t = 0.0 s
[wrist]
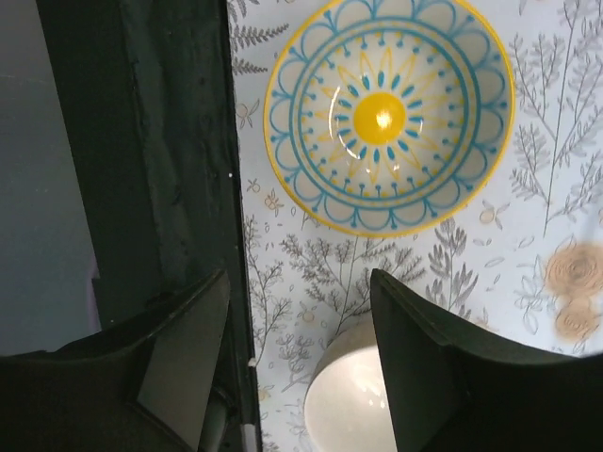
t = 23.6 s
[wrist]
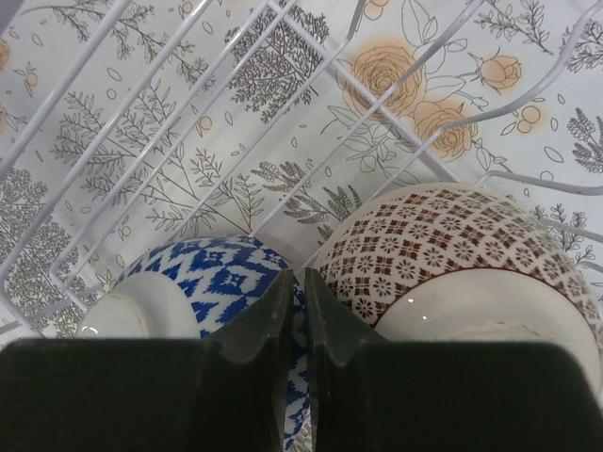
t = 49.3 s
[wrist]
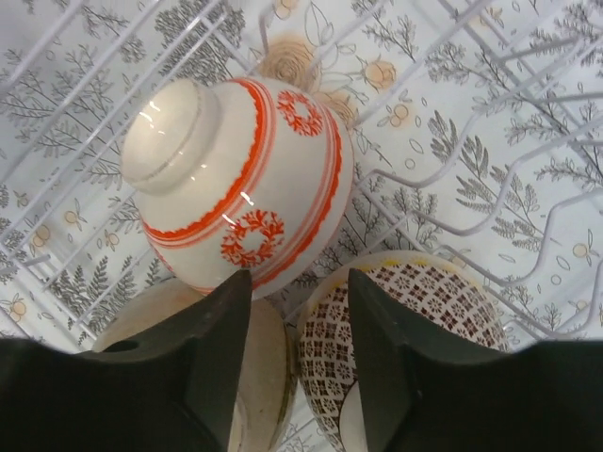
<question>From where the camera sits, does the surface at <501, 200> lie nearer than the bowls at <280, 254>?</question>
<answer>No</answer>
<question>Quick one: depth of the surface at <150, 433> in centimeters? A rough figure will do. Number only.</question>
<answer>6</answer>
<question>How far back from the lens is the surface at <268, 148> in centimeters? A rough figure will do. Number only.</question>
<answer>14</answer>
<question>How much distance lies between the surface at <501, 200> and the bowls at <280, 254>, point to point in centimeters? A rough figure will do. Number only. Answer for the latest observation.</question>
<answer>16</answer>
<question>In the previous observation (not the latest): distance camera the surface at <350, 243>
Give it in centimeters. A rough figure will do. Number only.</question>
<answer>14</answer>
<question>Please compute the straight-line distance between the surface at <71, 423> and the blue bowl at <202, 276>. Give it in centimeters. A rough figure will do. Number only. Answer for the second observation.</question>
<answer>12</answer>
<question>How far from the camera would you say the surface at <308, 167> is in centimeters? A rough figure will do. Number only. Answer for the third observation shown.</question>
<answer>14</answer>
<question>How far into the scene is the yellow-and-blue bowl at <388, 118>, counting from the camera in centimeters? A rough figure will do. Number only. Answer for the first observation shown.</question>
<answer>23</answer>
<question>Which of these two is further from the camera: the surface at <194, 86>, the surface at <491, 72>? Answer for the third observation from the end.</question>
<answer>surface at <194, 86></answer>
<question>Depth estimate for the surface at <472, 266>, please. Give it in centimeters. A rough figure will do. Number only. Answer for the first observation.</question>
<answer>26</answer>
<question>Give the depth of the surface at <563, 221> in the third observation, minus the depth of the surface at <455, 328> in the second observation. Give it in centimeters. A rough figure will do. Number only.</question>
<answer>13</answer>
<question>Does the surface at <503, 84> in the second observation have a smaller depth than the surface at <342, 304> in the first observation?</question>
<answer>Yes</answer>
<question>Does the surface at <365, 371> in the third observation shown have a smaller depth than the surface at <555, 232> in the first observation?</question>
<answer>Yes</answer>
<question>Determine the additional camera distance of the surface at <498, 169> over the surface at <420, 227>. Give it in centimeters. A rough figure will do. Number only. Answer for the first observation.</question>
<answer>4</answer>
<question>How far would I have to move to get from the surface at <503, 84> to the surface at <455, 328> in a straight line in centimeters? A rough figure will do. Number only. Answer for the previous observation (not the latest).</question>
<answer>14</answer>
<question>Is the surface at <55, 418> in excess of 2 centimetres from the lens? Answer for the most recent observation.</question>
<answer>Yes</answer>
